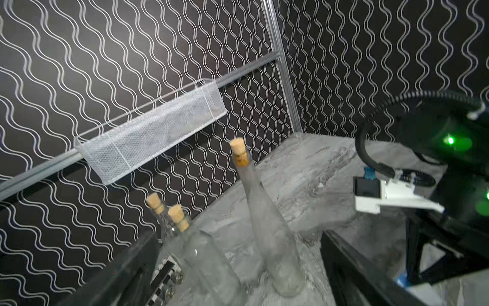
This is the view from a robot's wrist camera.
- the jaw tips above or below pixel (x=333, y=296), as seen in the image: above
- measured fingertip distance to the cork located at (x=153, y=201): 304 millimeters
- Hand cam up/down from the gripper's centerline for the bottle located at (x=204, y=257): down
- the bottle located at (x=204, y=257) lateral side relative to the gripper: left
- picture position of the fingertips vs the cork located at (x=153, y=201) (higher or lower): lower
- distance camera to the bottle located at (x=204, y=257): 303 millimeters
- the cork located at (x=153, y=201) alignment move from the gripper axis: left 173 millimeters, down 159 millimeters
